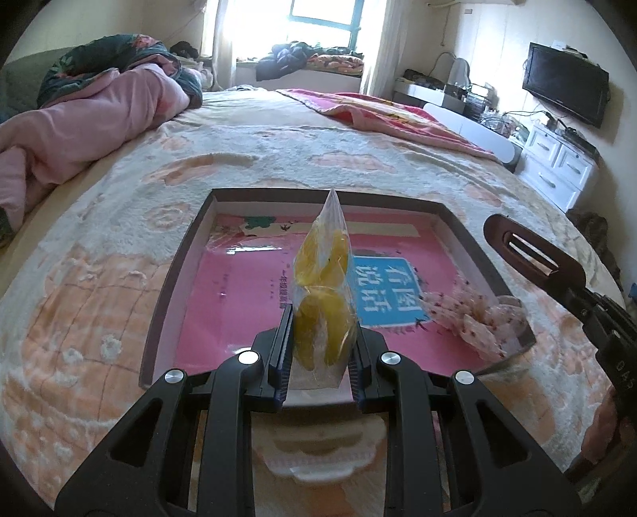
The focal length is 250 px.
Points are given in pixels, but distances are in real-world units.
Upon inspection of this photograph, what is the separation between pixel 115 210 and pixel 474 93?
269.2 cm

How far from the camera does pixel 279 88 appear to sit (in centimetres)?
214.2

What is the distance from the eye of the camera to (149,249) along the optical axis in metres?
0.228

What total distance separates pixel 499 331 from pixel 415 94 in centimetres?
274.5

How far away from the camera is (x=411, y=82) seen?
2.154 m

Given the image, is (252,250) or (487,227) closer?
(487,227)

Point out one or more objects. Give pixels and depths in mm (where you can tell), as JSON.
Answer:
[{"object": "pink quilt", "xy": [80, 115]}, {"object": "red blanket", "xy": [390, 115]}, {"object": "shallow box", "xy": [159, 302], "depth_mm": 141}, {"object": "TV", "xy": [565, 88]}]

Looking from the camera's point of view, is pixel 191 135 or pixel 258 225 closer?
pixel 258 225

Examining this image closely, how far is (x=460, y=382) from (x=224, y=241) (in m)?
0.243

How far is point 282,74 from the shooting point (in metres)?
2.051

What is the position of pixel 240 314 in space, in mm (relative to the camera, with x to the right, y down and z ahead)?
(-62, 49, 186)

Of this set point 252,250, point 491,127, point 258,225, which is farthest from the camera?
point 491,127

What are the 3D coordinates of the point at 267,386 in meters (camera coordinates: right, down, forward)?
(-0.016, 0.042, 0.069)

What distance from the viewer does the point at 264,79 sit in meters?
2.048

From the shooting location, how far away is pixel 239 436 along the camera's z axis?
0.045m

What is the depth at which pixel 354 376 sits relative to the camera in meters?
0.080

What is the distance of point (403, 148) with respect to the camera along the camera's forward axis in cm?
58.9

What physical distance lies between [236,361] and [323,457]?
81mm
